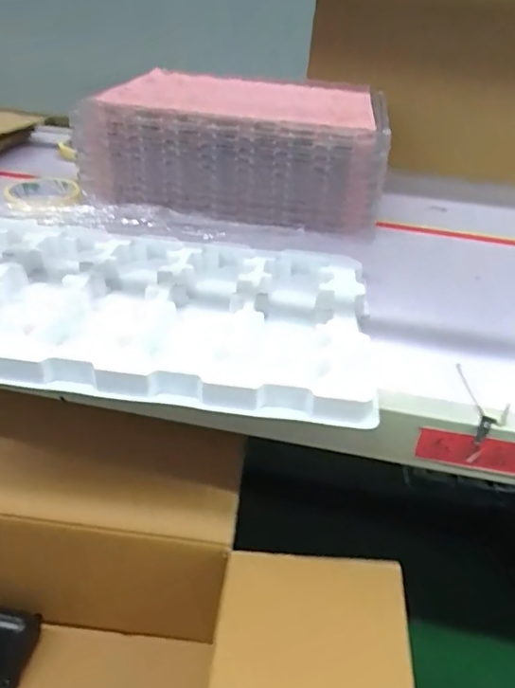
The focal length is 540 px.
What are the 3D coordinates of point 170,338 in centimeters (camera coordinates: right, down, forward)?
(-7.1, -0.4, 43.9)

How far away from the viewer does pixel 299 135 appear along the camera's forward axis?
1.929 ft

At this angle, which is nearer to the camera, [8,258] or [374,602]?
[374,602]

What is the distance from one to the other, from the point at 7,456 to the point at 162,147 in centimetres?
37.9

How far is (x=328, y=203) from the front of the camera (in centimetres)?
62.0

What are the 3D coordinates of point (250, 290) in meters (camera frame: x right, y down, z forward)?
(-0.006, -0.048, 0.482)

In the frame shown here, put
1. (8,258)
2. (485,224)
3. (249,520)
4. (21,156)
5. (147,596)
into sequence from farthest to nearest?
(249,520)
(21,156)
(485,224)
(147,596)
(8,258)

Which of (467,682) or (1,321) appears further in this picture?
(467,682)

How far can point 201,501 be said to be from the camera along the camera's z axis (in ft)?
1.766

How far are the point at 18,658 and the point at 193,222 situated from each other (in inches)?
20.57

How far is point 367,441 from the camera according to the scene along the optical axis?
0.404 m

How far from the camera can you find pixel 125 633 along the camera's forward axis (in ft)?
2.066

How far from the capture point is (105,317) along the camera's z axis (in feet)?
1.519

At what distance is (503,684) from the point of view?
65.4cm

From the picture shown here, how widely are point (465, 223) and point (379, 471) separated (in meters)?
0.405

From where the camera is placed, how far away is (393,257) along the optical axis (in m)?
0.602

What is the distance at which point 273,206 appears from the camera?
62.5 centimetres

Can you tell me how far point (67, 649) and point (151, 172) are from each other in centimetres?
57.2

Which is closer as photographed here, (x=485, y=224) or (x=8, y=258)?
(x=8, y=258)

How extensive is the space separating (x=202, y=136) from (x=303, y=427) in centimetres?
38.0

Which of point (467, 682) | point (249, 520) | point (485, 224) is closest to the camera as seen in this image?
point (467, 682)

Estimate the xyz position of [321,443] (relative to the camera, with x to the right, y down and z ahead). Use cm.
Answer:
(4.9, 7.7, 41.4)

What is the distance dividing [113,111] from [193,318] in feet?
0.966
